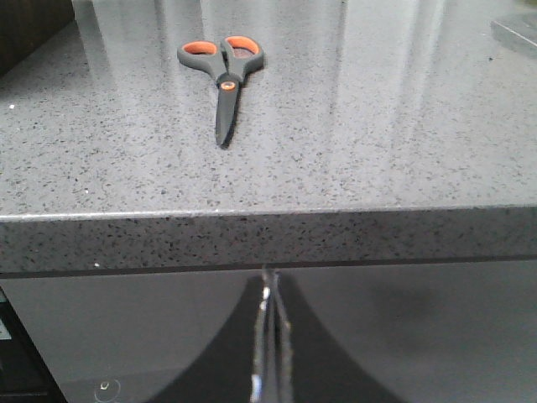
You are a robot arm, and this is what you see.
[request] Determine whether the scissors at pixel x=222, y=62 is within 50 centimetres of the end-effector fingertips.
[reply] yes
